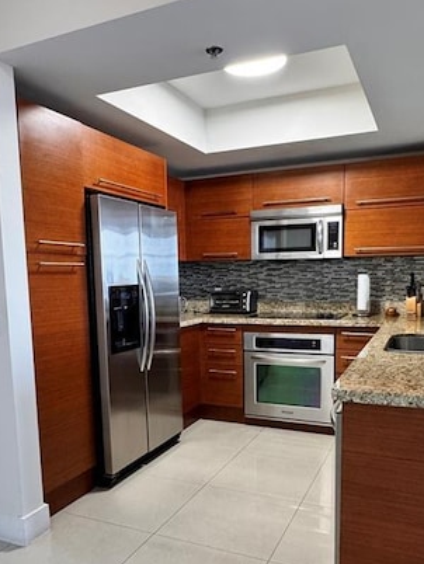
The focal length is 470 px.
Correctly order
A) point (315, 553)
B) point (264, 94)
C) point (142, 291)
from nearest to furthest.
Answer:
point (315, 553)
point (142, 291)
point (264, 94)

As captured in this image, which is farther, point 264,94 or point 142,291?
point 264,94

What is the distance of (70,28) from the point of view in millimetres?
1955

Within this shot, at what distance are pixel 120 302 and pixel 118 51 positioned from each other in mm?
1296

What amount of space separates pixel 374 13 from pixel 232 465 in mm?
2581

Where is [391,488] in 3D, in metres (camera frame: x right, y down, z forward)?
(0.57, 0.66, 1.41)

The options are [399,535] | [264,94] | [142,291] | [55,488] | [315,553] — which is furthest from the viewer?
[264,94]

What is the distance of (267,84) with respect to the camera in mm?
3412

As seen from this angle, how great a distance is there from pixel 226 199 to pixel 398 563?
3.34 metres

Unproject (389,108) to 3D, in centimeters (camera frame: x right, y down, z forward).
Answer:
(106, -100, 293)

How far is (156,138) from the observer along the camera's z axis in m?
3.47

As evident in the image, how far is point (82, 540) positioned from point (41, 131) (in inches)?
80.1

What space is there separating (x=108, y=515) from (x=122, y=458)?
0.43m

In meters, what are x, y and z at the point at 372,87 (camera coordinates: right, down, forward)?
(0.85, -1.00, 2.62)

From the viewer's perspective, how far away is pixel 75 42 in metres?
2.06

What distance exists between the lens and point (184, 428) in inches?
152

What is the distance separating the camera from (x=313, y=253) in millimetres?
3937

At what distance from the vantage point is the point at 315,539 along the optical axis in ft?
6.96

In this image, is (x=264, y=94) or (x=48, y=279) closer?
(x=48, y=279)

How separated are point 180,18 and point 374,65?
995 mm

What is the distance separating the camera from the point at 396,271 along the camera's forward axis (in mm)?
4021

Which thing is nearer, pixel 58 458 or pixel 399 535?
pixel 399 535

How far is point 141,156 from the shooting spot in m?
3.22
